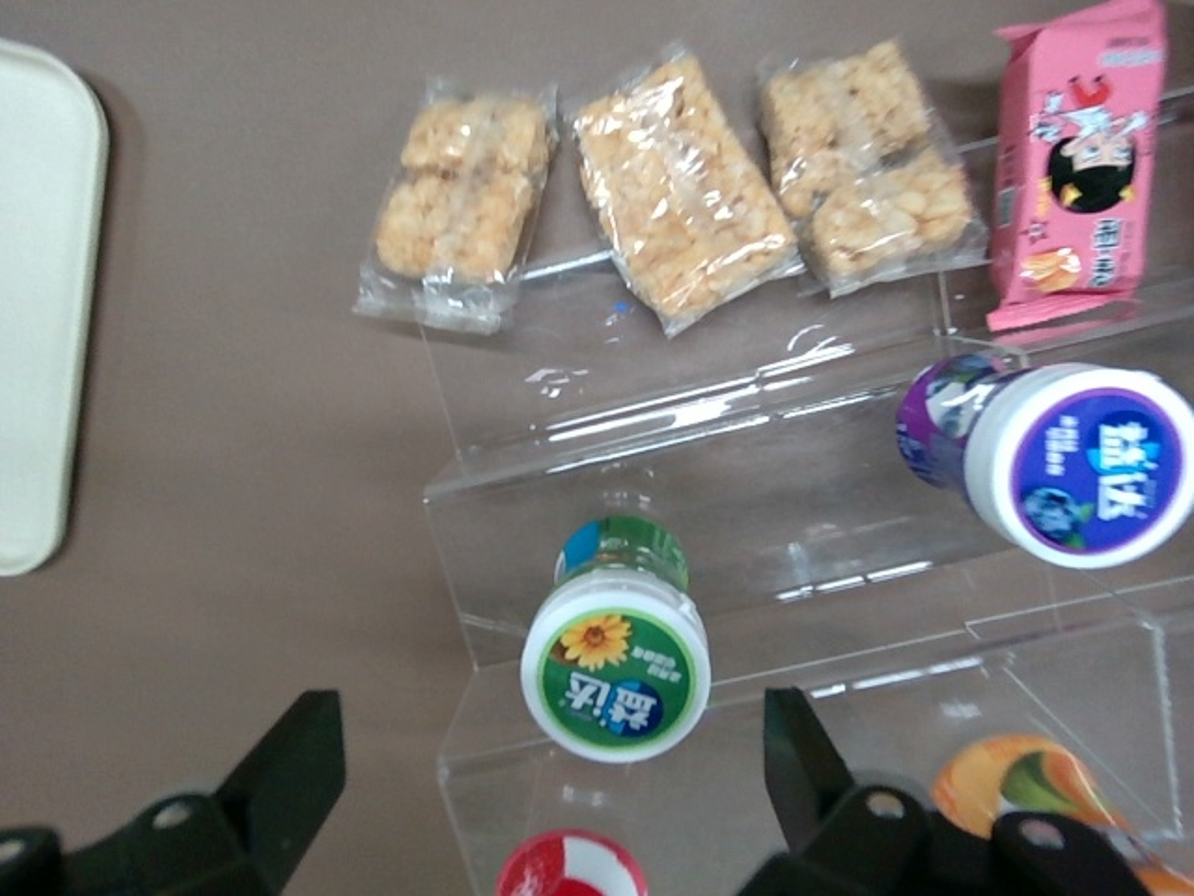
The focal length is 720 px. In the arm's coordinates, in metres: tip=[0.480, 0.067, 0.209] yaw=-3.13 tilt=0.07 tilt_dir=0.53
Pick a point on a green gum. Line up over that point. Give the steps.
Green gum: pixel (616, 663)
Spot straight below the gripper: (582, 610)
Error right in the picture ≈ 0.010 m
Error up in the picture ≈ -0.015 m
Picture right, in the arm's axes = (cos(yaw), sin(yaw)) = (cos(-3.13), sin(-3.13)) = (-1.000, -0.012)
Picture up, in the arm's axes = (-sin(yaw), cos(yaw)) = (0.012, -1.000)
Move = error right · picture right + error up · picture up = 0.010 · (-1.000, -0.012) + (-0.015) · (0.012, -1.000) = (-0.010, 0.015) m
Target = tip + move = (0.480, 0.067) + (-0.010, 0.015) = (0.470, 0.082) m
Distance to move = √((-0.010)² + 0.015²) = 0.018 m
Lined up before moving (within 0.02 m)? 0.018 < 0.02, so yes
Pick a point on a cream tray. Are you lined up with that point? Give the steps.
Cream tray: pixel (38, 299)
Spot straight below the gripper: (582, 610)
Error right in the picture ≈ -0.293 m
Error up in the picture ≈ 0.099 m
Picture right, in the arm's axes = (cos(yaw), sin(yaw)) = (cos(-3.13), sin(-3.13)) = (-1.000, -0.012)
Picture up, in the arm's axes = (-sin(yaw), cos(yaw)) = (0.012, -1.000)
Move = error right · picture right + error up · picture up = -0.293 · (-1.000, -0.012) + 0.099 · (0.012, -1.000) = (0.294, -0.095) m
Target = tip + move = (0.480, 0.067) + (0.294, -0.095) = (0.774, -0.028) m
Distance to move = √(0.294² + (-0.095)²) = 0.309 m
Lined up (within 0.02 m)? 0.309 ≥ 0.02, so no
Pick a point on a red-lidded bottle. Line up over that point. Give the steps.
Red-lidded bottle: pixel (573, 870)
Spot straight below the gripper: (582, 610)
Error right in the picture ≈ -0.005 m
Error up in the picture ≈ -0.086 m
Picture right, in the arm's axes = (cos(yaw), sin(yaw)) = (cos(-3.13), sin(-3.13)) = (-1.000, -0.012)
Picture up, in the arm's axes = (-sin(yaw), cos(yaw)) = (0.012, -1.000)
Move = error right · picture right + error up · picture up = -0.005 · (-1.000, -0.012) + (-0.086) · (0.012, -1.000) = (0.004, 0.086) m
Target = tip + move = (0.480, 0.067) + (0.004, 0.086) = (0.484, 0.153) m
Distance to move = √(0.004² + 0.086²) = 0.086 m
Lined up before moving (within 0.02 m)? 0.086 ≥ 0.02, so no
